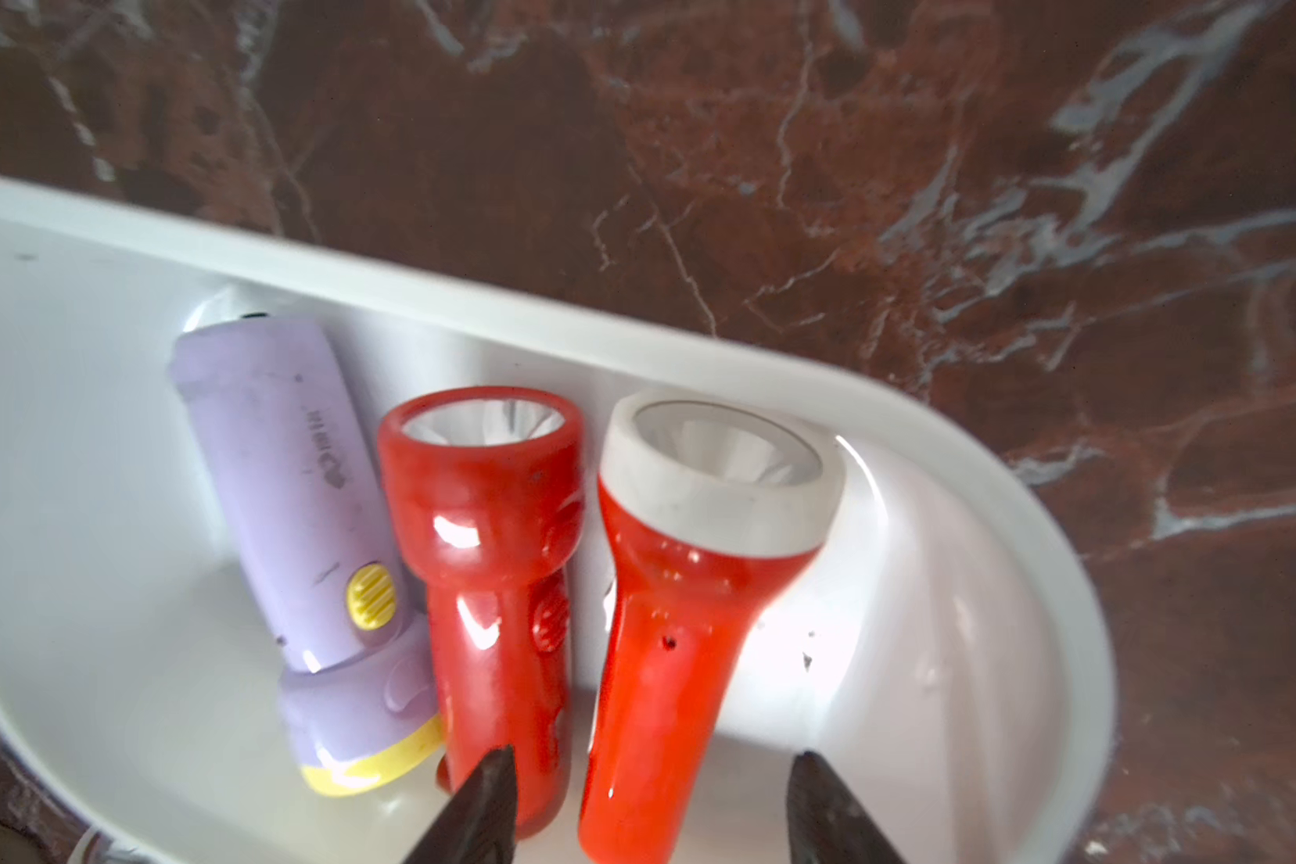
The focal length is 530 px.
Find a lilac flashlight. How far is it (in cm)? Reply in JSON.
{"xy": [255, 373], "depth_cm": 13.2}
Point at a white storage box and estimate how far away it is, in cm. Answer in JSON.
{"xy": [166, 747], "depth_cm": 16.9}
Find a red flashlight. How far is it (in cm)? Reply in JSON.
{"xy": [479, 451], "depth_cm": 10.9}
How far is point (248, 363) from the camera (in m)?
0.132
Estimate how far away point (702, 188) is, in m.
0.118
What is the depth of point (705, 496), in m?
0.090
